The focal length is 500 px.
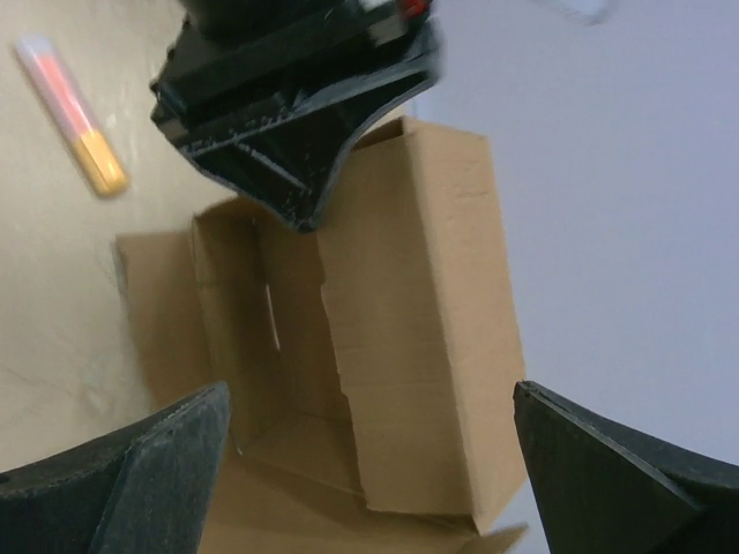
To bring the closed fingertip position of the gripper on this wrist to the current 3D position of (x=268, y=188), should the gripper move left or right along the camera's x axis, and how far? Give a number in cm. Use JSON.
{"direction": "left", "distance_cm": 4.5}

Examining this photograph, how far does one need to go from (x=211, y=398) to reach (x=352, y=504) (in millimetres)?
180

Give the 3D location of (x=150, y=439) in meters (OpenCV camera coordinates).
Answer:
(-0.040, 0.030, 0.092)

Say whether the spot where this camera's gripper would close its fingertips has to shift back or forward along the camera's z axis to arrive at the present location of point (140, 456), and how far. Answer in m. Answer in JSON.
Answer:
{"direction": "back", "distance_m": 0.061}

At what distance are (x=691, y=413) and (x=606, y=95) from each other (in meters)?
0.296

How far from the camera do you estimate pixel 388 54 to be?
0.507ft

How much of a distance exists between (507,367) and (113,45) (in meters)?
0.388

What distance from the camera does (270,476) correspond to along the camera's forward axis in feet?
1.112

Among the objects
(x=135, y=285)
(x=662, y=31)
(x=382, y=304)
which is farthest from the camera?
(x=662, y=31)

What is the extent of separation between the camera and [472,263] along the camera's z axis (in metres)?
0.240

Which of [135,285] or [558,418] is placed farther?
[135,285]

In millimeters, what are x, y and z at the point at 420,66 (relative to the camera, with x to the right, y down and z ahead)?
(16, -64, 153)

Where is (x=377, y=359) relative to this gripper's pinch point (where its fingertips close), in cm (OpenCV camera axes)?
(0.3, 1.1, 9.3)

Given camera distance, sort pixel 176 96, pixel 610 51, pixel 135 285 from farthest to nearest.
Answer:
pixel 610 51
pixel 135 285
pixel 176 96

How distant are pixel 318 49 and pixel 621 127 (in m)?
0.402

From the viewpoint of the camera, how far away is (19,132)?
35.6 centimetres

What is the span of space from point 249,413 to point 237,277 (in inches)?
4.73

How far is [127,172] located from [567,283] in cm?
41.3

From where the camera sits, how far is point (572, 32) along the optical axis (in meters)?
0.488

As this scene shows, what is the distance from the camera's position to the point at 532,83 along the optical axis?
1.711ft

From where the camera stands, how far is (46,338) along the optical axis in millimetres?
354

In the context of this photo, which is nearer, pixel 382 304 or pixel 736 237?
pixel 382 304

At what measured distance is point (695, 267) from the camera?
0.415 metres

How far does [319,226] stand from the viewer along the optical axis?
248mm

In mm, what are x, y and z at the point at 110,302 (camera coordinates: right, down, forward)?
(-197, 20, 382)

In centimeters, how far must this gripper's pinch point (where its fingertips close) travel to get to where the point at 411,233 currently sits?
9.1
